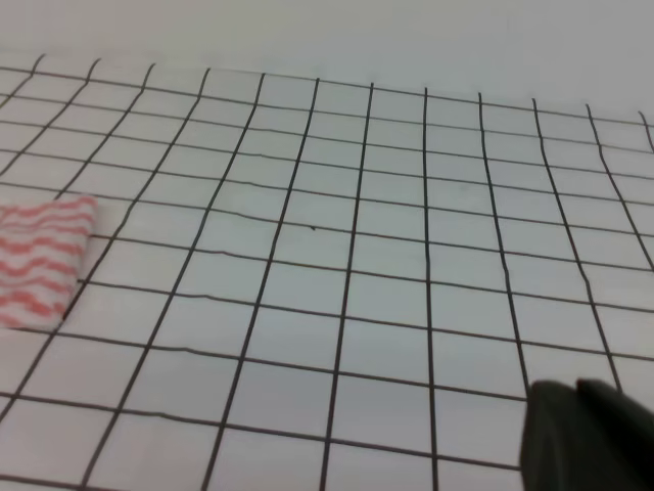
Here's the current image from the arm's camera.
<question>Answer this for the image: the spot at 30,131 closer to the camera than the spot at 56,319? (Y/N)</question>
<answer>N</answer>
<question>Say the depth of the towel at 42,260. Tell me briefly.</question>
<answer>It's about 320 millimeters away.</answer>
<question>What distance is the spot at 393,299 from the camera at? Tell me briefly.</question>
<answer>325 millimeters from the camera.</answer>
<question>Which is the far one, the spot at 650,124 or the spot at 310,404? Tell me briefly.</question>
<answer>That would be the spot at 650,124.</answer>
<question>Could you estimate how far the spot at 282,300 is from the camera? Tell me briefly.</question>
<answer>Roughly 316 millimeters.</answer>
